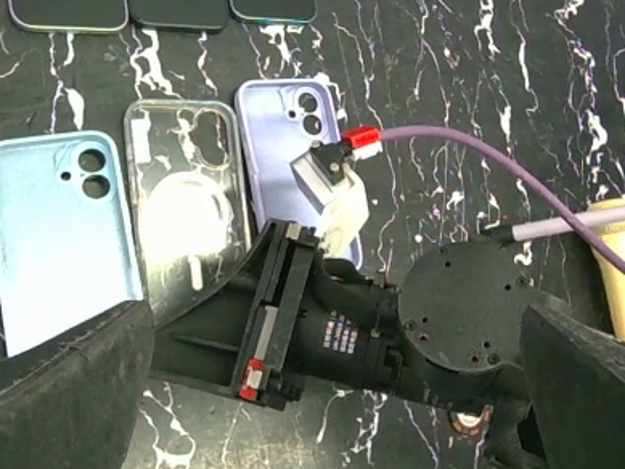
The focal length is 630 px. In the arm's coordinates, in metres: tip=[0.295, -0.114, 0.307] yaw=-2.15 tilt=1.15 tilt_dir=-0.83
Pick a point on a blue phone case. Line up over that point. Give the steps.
Blue phone case: at (270, 106)
Spot straight below the gripper: (113, 350)
Gap right in the image ≈ 0.095 m
Gap up in the image ≈ 0.179 m
Image right, in the arm's axes = (cos(yaw), sin(yaw)) = (cos(-2.15), sin(-2.15)) = (-0.547, -0.837)
Image up, in the arm's axes = (-sin(yaw), cos(yaw)) = (0.837, -0.547)
Move = gap right × image right + gap up × image up = 0.095 × (-0.547, -0.837) + 0.179 × (0.837, -0.547) = (0.098, -0.177) m
Target = tip + move = (0.295, -0.114) + (0.098, -0.177) = (0.393, -0.291) m
Distance to move = √(0.098² + (-0.177)²) = 0.202 m
Lined up before moving (within 0.02 m)? 0.202 ≥ 0.02, so no
